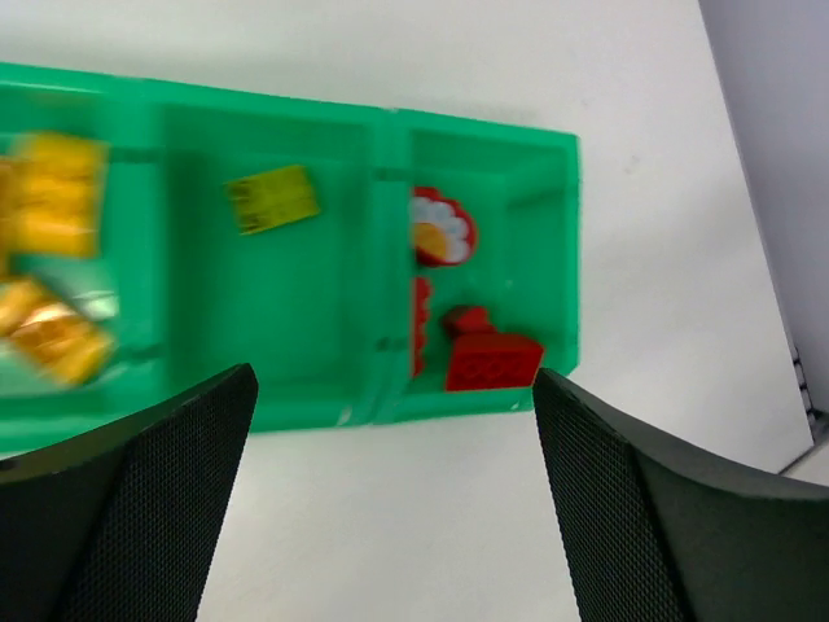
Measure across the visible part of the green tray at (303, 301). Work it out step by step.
Actual size ~ 17.6 cm
Opposite edges: (289, 99), (289, 428)
Size in pixels = 428 - 99 = 329 px
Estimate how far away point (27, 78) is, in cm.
20.7
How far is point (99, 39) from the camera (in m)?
0.282
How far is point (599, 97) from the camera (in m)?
0.392
